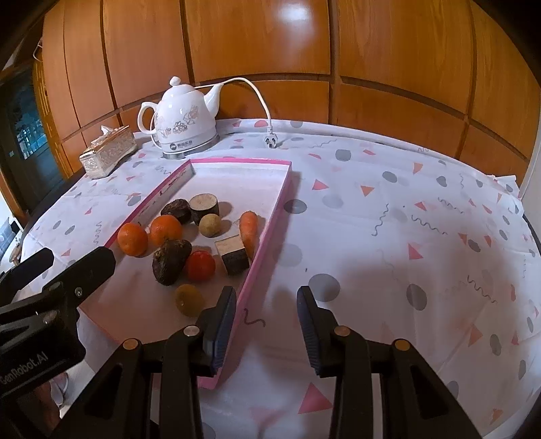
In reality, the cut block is 2.4 cm wide.
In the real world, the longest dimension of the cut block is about 3.6 cm.
